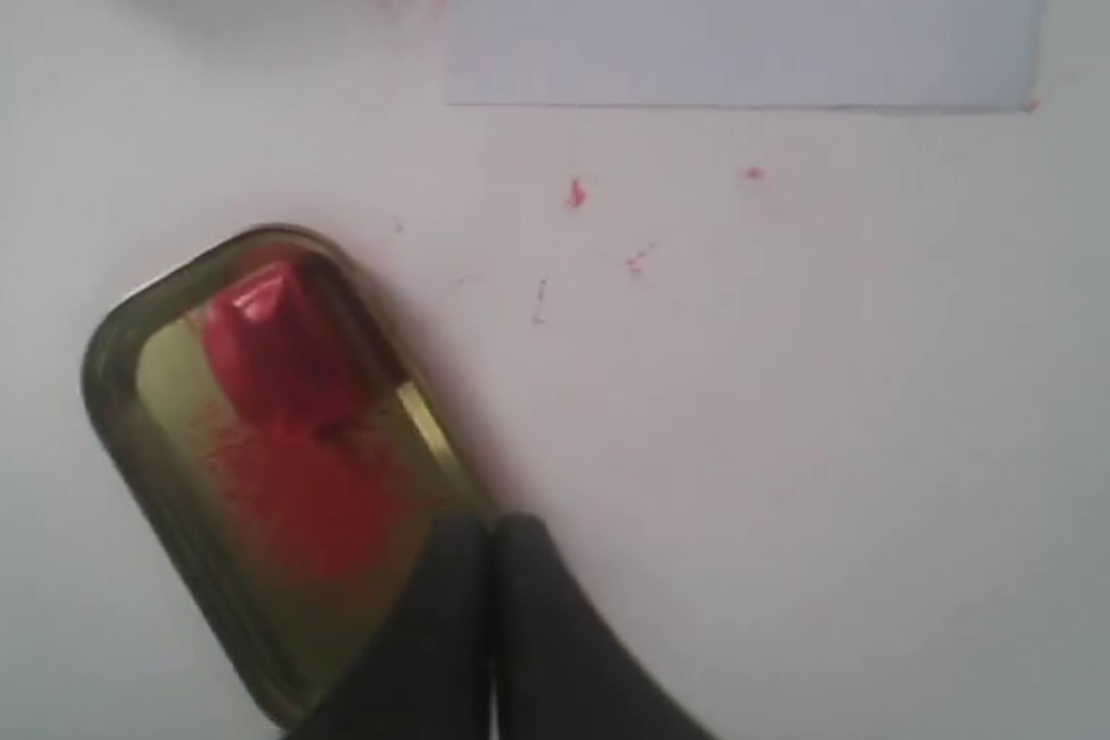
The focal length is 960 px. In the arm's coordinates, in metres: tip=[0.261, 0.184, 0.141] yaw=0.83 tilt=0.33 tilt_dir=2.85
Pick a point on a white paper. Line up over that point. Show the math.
White paper: pixel (721, 26)
Going straight down, the gripper lands at: (546, 462)
Error right in the picture ≈ 0.042 m
Error up in the picture ≈ 0.116 m
Picture right, in the arm's axes = (cos(yaw), sin(yaw)) = (cos(0.83), sin(0.83)) = (0.675, 0.738)
Picture up, in the arm's axes = (-sin(yaw), cos(yaw)) = (-0.738, 0.675)
Move = error right × picture right + error up × picture up = 0.042 × (0.675, 0.738) + 0.116 × (-0.738, 0.675) = (-0.057, 0.109) m
New position = tip + move = (0.261, 0.184) + (-0.057, 0.109) = (0.204, 0.293) m
Distance to move = √((-0.057)² + 0.109²) = 0.123 m
Lined up before moving (within 0.02 m)? 0.123 ≥ 0.02, so no
